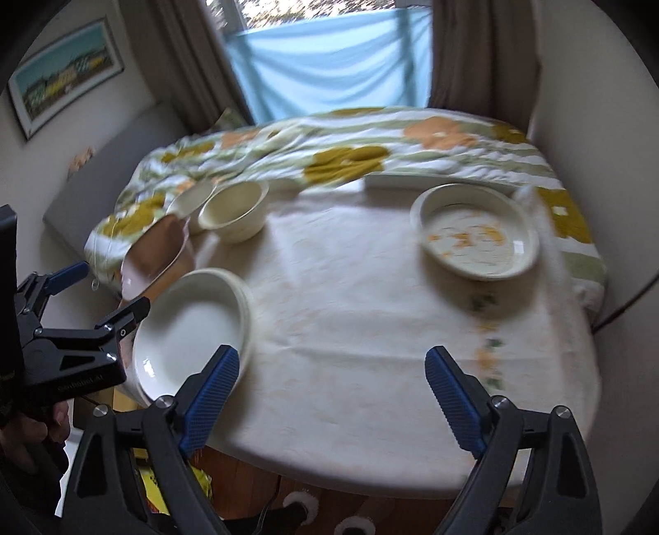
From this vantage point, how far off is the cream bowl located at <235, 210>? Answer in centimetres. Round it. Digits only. 39
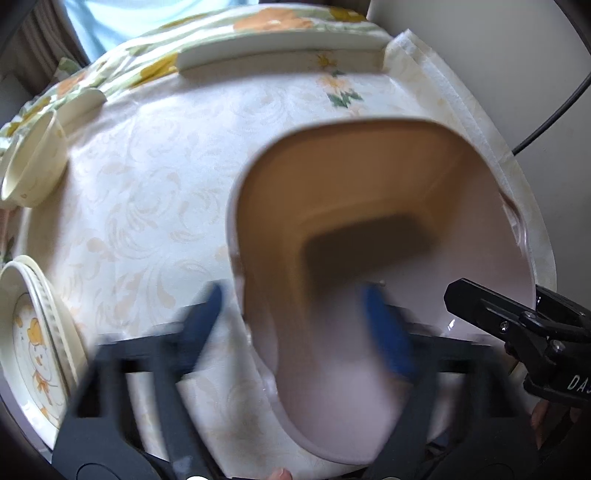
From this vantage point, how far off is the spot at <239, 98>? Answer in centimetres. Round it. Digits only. 19
